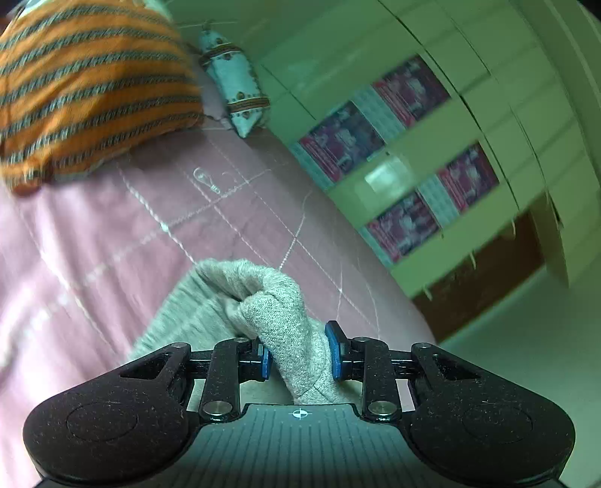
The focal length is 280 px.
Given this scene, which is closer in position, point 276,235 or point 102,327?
point 102,327

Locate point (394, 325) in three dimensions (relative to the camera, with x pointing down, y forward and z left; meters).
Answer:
(0.180, 0.832, -0.295)

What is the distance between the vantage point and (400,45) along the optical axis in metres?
1.374

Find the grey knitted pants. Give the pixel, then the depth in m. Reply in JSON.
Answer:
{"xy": [278, 319], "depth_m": 0.148}

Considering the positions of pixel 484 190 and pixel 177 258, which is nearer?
pixel 177 258

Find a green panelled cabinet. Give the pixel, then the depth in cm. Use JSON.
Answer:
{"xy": [470, 124], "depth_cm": 158.4}

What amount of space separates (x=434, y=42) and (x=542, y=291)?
294.6 cm

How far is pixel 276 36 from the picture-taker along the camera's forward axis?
125.2 centimetres

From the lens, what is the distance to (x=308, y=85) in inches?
61.43

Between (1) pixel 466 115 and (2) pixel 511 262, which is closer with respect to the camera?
(1) pixel 466 115

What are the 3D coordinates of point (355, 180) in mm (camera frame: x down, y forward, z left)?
(-591, 1852, -380)

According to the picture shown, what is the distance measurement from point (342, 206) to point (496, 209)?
4.261 ft

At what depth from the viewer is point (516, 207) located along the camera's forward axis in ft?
6.031

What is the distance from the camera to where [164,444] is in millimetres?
47

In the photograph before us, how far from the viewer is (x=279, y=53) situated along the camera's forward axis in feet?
4.767

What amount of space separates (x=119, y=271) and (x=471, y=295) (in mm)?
3386

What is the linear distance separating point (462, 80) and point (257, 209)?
77.09 inches

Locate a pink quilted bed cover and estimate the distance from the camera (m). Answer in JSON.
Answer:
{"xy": [113, 244], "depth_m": 0.205}

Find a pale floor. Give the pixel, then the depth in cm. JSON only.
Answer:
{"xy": [507, 357], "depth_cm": 236.7}

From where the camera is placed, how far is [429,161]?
1.751 m

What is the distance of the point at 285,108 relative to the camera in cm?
163.6
